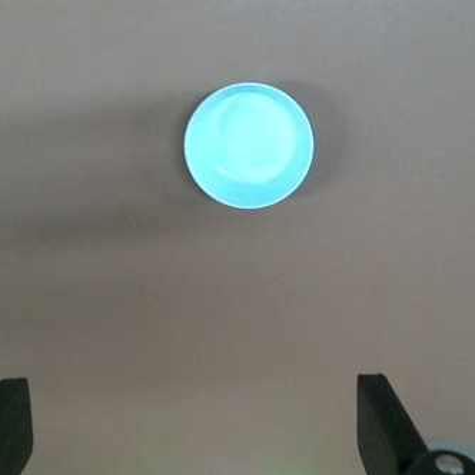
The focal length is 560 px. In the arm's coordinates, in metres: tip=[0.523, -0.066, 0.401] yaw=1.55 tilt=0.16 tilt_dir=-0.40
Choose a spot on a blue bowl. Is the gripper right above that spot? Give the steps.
Blue bowl: pixel (248, 145)
Where the gripper would land: (239, 139)
Error right in the picture: about 0.009 m
Error up in the picture: about -0.007 m
Picture right, in the arm's axes = (cos(yaw), sin(yaw)) = (cos(1.55), sin(1.55)) = (0.021, 1.000)
Picture up, in the arm's axes = (-sin(yaw), cos(yaw)) = (-1.000, 0.021)
Move = error right * picture right + error up * picture up = 0.009 * (0.021, 1.000) + (-0.007) * (-1.000, 0.021) = (0.007, 0.009) m
New position = tip + move = (0.523, -0.066) + (0.007, 0.009) = (0.530, -0.057) m
Distance to move = sqrt(0.007^2 + 0.009^2) = 0.011 m
Lined up (within 0.02 m)? 0.011 < 0.02, so yes
